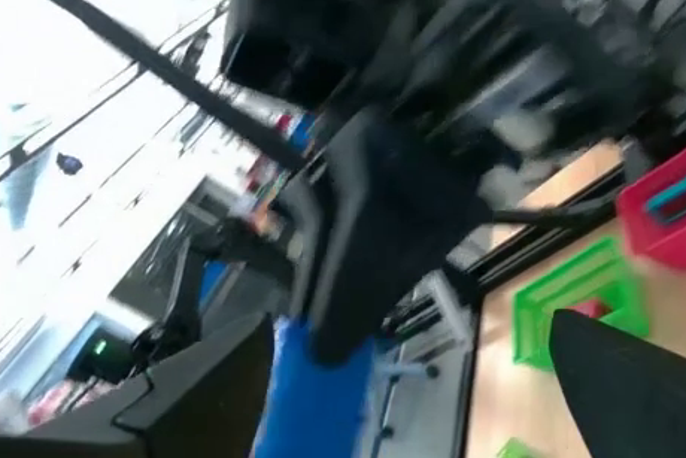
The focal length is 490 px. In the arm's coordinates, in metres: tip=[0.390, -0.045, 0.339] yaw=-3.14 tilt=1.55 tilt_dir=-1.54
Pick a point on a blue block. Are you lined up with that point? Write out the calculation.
Blue block: pixel (303, 452)
Where the gripper would land if lowered straight down: below the image
Gap right in the image ~ -0.063 m
Gap up in the image ~ 0.018 m
Image right, in the arm's axes = (cos(yaw), sin(yaw)) = (cos(-3.14), sin(-3.14)) = (-1.000, -0.002)
Image up, in the arm's axes = (-sin(yaw), cos(yaw)) = (0.002, -1.000)
Move = gap right * image right + gap up * image up = -0.063 * (-1.000, -0.002) + 0.018 * (0.002, -1.000) = (0.063, -0.018) m
New position = tip + move = (0.390, -0.045) + (0.063, -0.018) = (0.453, -0.063) m
Length of the move = sqrt(0.063**2 + (-0.018)**2) = 0.066 m
Lined up (within 0.02 m)? 0.066 >= 0.02, so no
